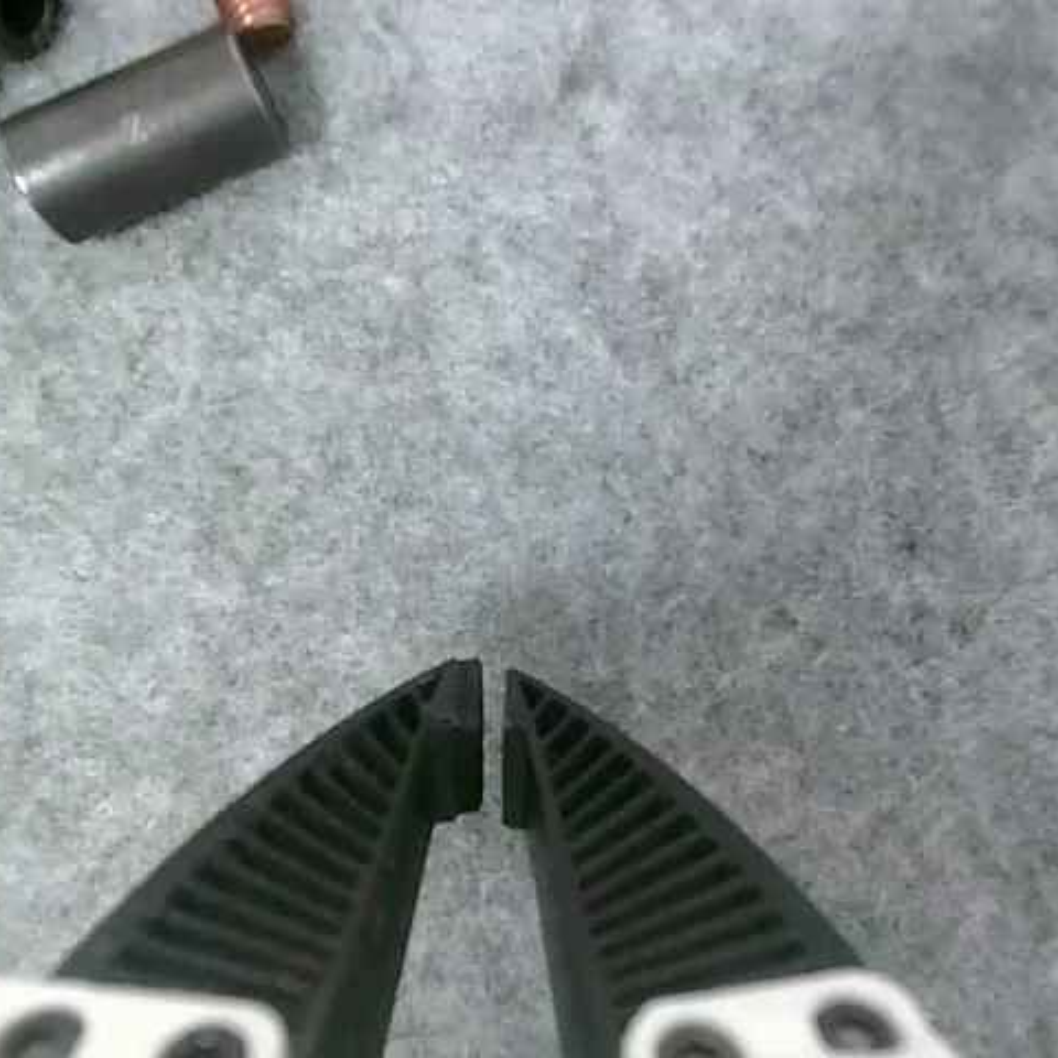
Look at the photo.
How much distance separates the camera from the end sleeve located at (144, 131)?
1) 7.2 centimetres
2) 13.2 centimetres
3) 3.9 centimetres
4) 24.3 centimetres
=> 2
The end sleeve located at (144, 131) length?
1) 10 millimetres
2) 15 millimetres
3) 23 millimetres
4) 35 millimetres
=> 4
